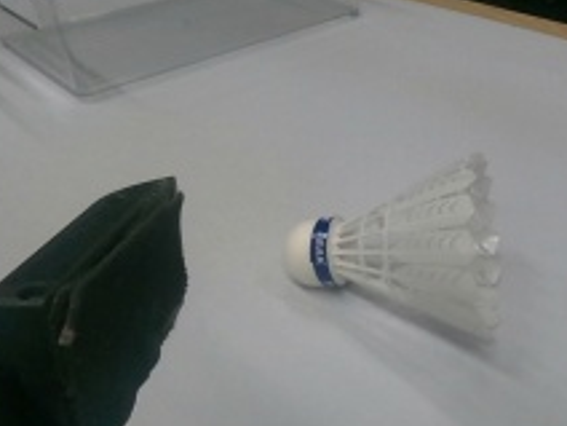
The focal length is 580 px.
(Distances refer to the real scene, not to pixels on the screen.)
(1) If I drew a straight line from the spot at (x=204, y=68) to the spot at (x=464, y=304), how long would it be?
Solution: 29.0 cm
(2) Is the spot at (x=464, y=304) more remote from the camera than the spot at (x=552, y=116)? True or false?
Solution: False
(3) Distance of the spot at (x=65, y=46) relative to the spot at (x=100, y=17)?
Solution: 2.8 cm
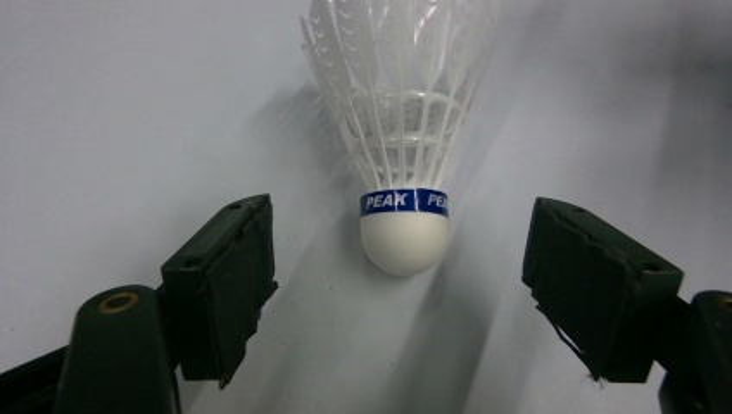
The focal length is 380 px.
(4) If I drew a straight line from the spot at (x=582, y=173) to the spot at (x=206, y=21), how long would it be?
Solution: 16.8 cm
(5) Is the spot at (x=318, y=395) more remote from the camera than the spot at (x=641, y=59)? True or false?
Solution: False
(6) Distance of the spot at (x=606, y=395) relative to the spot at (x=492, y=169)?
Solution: 7.9 cm
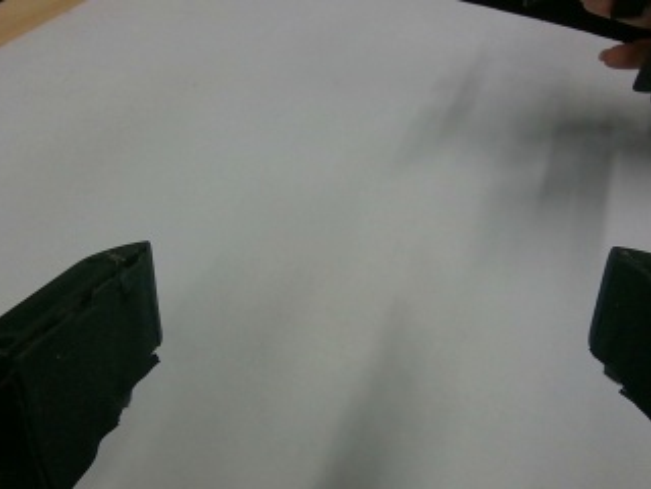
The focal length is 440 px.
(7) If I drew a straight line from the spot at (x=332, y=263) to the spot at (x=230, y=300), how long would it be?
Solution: 5.5 cm
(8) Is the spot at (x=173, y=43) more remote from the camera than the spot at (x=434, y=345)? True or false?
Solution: True
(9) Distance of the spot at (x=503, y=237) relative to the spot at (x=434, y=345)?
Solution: 8.4 cm
